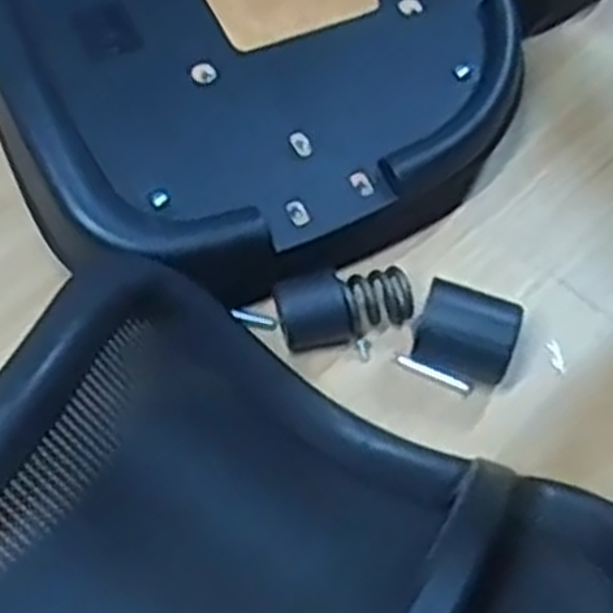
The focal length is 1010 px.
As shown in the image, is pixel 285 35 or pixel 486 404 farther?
pixel 285 35

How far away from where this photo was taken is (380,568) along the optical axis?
2.183 feet

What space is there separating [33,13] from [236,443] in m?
0.37

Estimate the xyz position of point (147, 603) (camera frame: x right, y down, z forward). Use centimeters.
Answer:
(-11.3, 21.0, 72.0)

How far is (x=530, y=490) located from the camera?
0.59 meters

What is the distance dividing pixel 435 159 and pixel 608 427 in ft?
0.72

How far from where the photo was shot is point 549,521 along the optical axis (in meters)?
0.58

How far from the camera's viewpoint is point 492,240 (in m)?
0.78

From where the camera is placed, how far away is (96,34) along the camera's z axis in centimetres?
76.6

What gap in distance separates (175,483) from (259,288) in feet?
0.49

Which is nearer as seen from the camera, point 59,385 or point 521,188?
point 59,385

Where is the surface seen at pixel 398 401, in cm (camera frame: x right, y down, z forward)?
(6.2, 6.4, 70.1)

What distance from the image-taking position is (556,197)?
2.612 feet

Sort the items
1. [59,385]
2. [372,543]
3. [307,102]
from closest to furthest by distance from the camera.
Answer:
1. [59,385]
2. [372,543]
3. [307,102]

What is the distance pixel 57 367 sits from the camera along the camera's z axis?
0.53 meters

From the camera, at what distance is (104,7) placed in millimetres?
786

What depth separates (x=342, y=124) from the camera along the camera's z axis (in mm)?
747

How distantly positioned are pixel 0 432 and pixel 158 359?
192mm

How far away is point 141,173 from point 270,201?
9.4 cm

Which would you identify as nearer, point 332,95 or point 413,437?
point 413,437

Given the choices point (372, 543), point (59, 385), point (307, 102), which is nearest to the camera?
point (59, 385)

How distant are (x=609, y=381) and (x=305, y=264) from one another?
219mm

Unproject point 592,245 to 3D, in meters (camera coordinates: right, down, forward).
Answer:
(0.211, -0.046, 0.767)
